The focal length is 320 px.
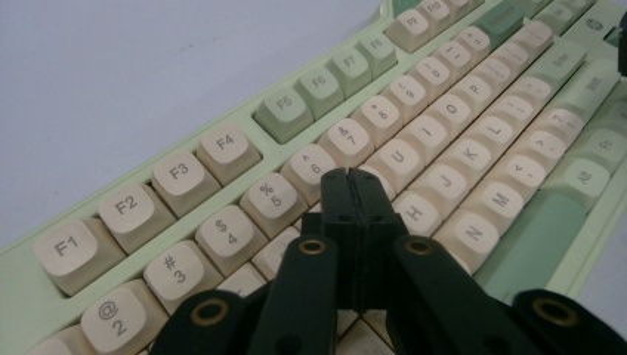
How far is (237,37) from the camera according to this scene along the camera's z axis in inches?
8.22

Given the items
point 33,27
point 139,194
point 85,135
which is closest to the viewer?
point 139,194

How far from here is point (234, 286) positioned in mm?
97

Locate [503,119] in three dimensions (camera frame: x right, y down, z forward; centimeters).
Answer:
(8.3, -2.6, 13.9)

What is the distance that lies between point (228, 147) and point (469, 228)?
9.0 centimetres

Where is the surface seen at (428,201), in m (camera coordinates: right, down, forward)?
(0.041, 0.009, 0.116)

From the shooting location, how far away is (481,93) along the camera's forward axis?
14.7cm

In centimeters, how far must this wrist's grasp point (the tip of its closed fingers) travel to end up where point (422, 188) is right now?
3.2

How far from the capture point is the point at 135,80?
7.30 inches

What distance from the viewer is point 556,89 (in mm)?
155

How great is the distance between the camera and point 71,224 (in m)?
0.097

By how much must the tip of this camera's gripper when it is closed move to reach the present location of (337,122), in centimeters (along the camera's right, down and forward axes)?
(0.0, -3.0, 1.4)

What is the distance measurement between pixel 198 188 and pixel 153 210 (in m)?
0.016

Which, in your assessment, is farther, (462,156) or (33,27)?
(33,27)

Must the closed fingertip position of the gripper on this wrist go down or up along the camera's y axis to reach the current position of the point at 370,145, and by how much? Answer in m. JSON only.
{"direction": "up", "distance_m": 0.020}

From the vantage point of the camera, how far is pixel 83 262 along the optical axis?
0.309 feet

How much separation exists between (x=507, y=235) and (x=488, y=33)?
11.1 centimetres

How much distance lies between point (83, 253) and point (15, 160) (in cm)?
10.1

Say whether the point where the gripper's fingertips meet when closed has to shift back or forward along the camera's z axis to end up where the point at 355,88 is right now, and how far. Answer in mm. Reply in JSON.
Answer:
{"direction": "forward", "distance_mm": 31}

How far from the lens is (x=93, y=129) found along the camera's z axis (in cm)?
16.6

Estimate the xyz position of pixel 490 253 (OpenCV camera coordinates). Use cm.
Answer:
(6.1, 2.6, 11.1)

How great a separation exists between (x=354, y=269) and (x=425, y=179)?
0.201 feet

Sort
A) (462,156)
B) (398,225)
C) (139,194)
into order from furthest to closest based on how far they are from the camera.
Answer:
(462,156) → (139,194) → (398,225)

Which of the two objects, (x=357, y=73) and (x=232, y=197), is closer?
(x=232, y=197)

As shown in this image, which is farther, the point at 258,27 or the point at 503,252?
the point at 258,27

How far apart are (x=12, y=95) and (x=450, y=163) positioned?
0.229 m

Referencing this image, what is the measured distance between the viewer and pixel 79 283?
9.6 centimetres
